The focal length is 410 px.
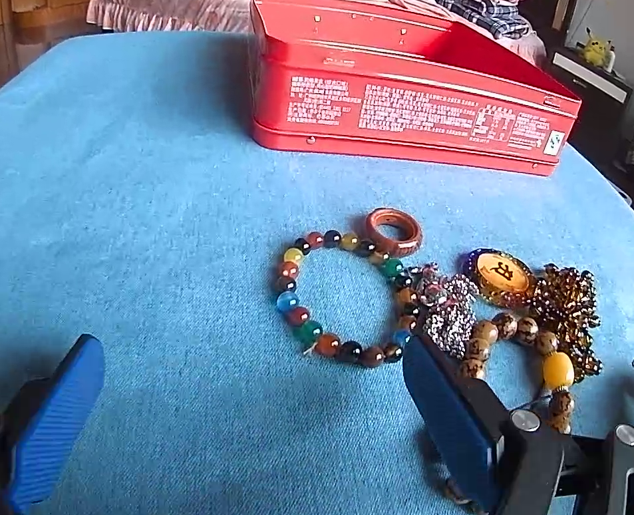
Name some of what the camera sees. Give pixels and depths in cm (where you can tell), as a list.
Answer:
- multicolour bead bracelet [336, 296]
- brown ring [393, 229]
- amber pendant [501, 275]: 18.0 cm
- blue table [120, 183]: 19.3 cm

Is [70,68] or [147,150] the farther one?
[70,68]

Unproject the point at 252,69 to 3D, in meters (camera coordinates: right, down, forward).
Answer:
(-0.043, -0.134, 0.268)

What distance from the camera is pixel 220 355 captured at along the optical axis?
0.135 metres

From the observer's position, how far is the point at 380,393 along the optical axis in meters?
0.135

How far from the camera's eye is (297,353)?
14.2 cm

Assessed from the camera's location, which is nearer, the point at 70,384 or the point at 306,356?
the point at 70,384

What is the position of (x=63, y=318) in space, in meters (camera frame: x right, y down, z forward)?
(-0.093, 0.025, 0.130)

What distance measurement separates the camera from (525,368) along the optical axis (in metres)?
0.151

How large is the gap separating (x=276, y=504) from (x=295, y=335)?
62mm

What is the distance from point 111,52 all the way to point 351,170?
0.299m

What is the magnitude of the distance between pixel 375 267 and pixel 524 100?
17.2 centimetres

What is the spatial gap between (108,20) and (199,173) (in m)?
2.057

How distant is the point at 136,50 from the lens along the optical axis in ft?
1.166

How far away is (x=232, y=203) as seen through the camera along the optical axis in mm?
196

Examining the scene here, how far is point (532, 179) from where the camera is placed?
0.283 meters

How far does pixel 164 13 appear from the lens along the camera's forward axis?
119.8 cm
